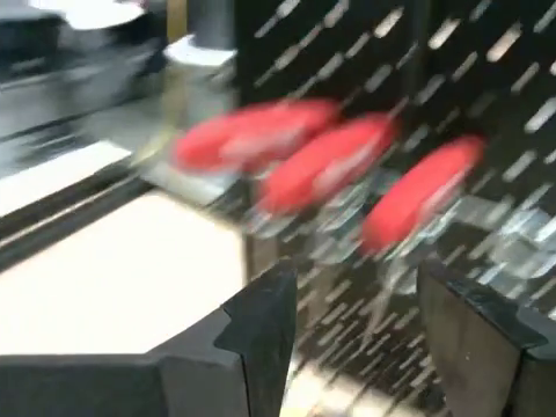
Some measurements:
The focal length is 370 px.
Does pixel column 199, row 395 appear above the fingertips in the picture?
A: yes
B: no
B: no
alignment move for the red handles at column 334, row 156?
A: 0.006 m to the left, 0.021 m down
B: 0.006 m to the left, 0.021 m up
B: 0.006 m to the left, 0.021 m up
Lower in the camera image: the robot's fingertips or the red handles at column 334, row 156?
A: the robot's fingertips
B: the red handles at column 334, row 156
A: the robot's fingertips
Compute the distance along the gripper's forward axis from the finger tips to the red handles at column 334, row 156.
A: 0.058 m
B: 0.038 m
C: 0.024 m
A: 0.058 m
